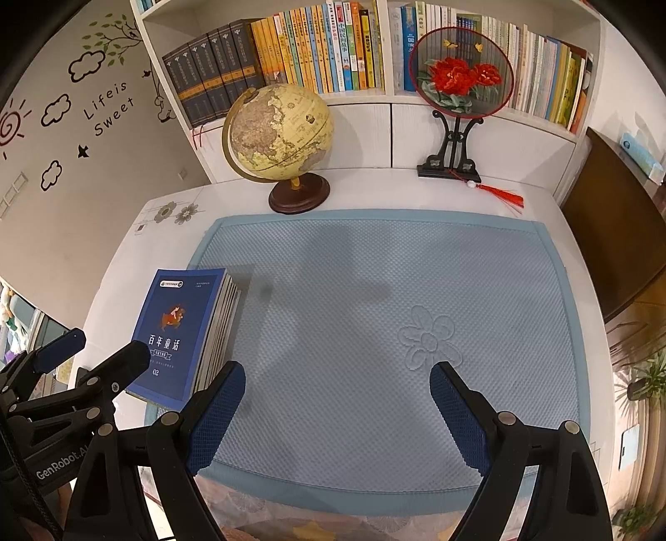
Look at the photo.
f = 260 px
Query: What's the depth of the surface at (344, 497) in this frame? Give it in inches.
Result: 10.6 inches.
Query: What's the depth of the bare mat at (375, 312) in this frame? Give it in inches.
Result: 16.2 inches.
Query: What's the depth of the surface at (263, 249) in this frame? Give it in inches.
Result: 19.5 inches.
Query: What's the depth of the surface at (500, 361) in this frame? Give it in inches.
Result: 13.8 inches.
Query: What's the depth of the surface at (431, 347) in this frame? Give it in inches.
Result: 14.7 inches.
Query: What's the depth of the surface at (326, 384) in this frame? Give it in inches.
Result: 14.1 inches.
